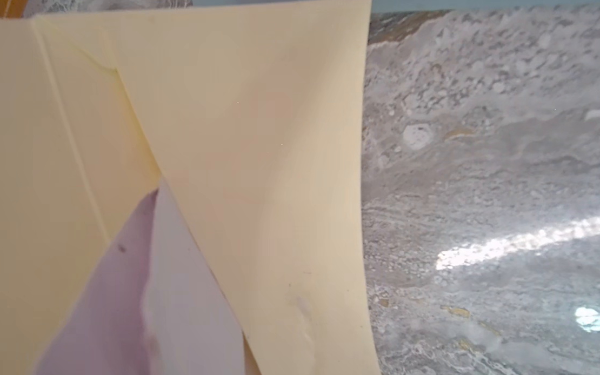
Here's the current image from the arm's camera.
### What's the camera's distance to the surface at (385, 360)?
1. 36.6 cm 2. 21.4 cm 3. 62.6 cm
2

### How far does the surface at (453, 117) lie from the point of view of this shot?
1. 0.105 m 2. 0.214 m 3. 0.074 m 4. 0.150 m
4

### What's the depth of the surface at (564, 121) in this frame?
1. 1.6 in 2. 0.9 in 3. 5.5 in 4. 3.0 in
3

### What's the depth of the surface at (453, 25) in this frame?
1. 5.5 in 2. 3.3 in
1

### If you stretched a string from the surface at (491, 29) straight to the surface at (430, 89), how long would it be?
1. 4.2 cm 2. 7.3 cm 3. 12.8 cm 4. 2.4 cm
4

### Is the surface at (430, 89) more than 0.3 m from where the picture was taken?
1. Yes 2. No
2

